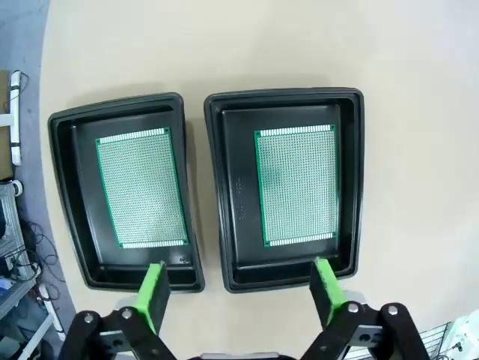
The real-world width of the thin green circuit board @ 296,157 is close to eight centimetres.
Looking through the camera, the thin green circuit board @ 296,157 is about twenty-five centimetres away.
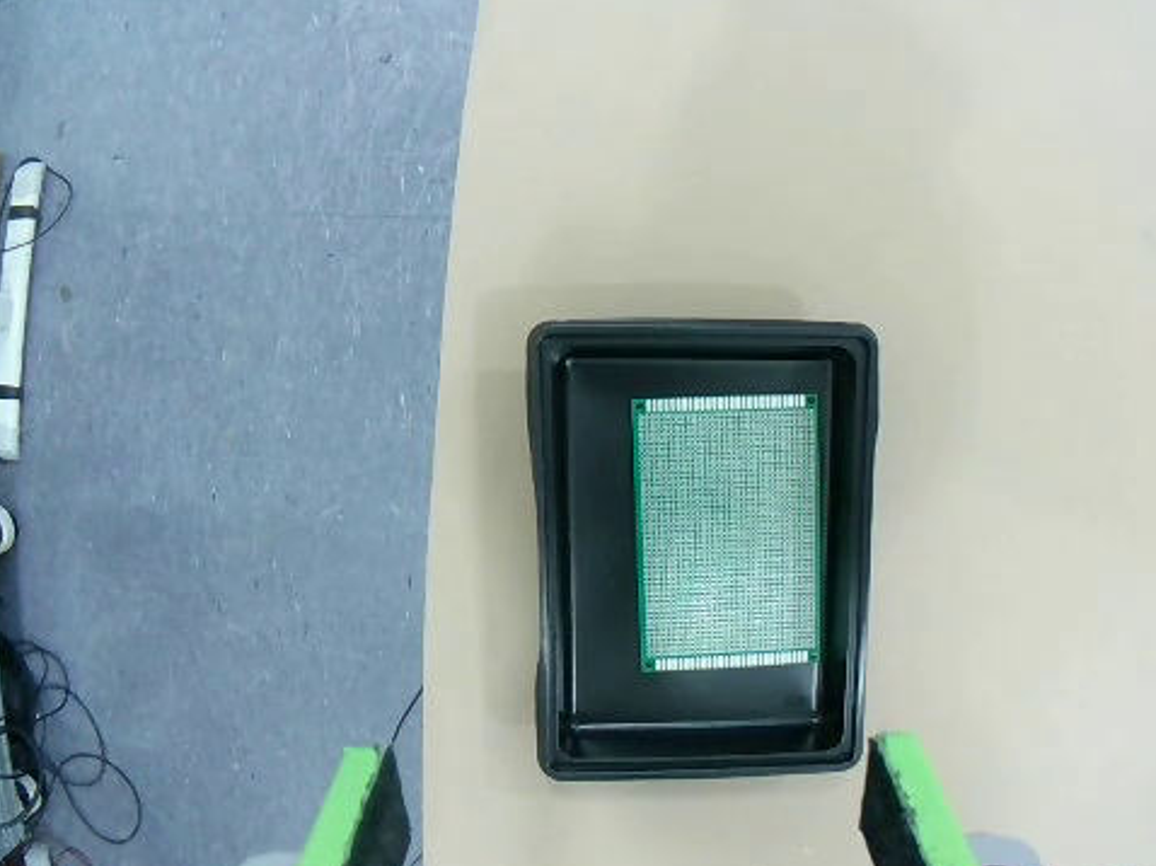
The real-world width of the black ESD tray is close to thirteen centimetres.
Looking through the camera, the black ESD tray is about thirty-eight centimetres away.
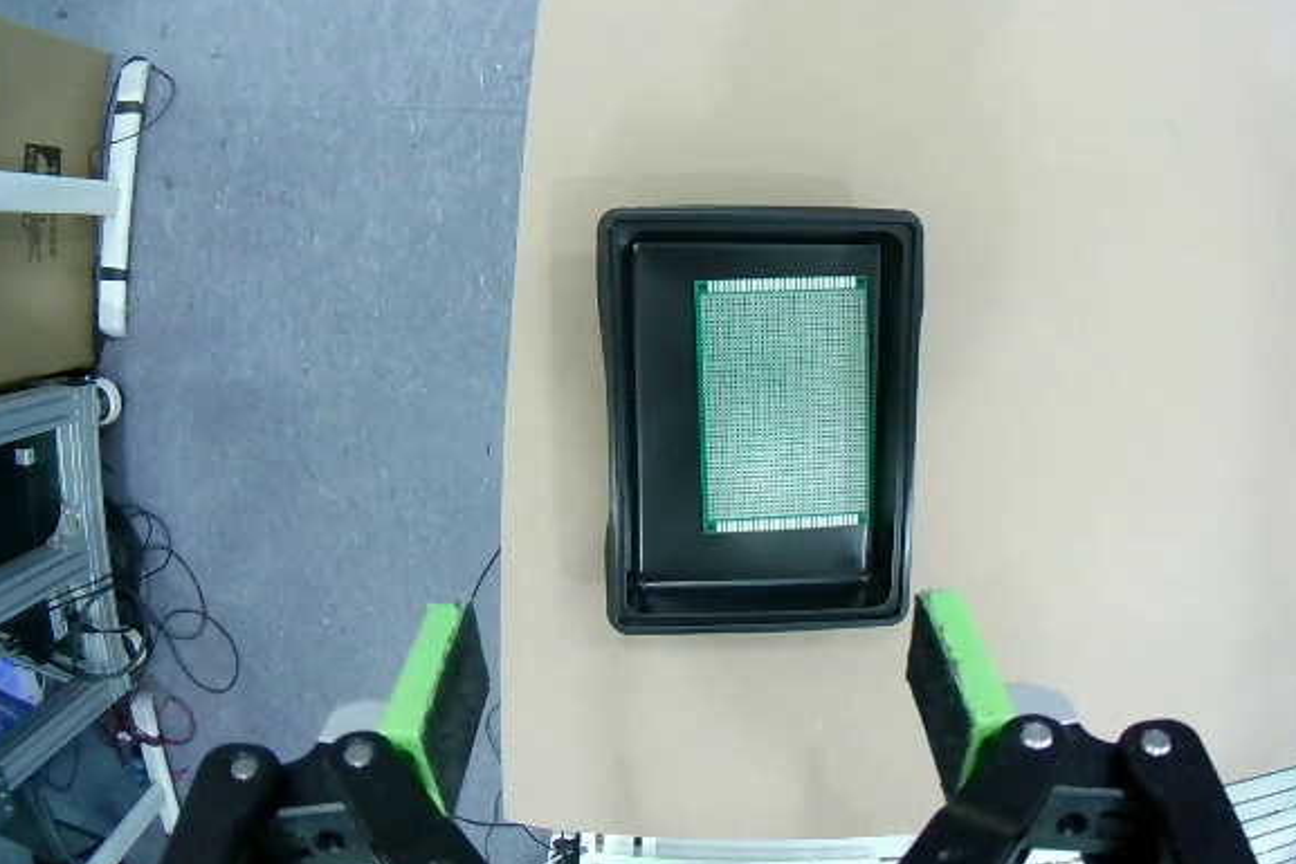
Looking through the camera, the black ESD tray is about thirty-eight centimetres away.
